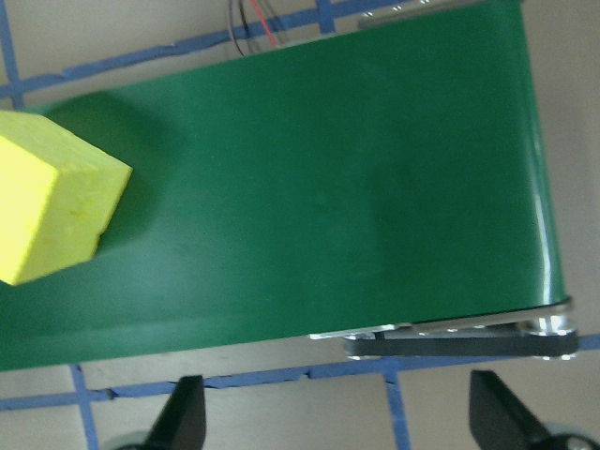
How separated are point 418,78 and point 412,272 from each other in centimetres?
9.7

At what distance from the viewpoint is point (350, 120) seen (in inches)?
8.76

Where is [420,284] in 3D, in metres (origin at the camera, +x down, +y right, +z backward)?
(0.031, 0.059, -0.221)

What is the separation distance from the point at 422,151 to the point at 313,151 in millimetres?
55

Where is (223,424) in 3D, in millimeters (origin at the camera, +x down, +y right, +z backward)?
(149, -60, -323)

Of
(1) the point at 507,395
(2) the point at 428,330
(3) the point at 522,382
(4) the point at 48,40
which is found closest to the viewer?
(1) the point at 507,395

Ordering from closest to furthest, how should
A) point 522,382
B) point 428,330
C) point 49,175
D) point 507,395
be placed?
1. point 507,395
2. point 49,175
3. point 428,330
4. point 522,382

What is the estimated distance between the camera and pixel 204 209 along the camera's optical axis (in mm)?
239

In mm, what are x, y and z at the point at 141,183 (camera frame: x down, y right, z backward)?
(-23, -91, -244)

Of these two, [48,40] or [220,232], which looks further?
[48,40]

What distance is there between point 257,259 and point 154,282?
2.44 inches

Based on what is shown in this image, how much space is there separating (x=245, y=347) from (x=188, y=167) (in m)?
0.14

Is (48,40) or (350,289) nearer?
(350,289)

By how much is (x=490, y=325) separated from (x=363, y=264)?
0.07m

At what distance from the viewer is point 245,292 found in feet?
0.78

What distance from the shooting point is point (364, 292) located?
226 millimetres

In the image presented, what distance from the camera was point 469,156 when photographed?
0.21 metres

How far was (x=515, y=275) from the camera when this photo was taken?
0.699 ft

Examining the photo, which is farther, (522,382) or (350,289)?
(522,382)

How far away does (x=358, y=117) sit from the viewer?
22.2cm

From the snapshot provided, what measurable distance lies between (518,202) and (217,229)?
15.5 cm

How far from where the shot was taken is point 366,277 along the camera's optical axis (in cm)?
22.6

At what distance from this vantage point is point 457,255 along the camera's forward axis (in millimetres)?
218
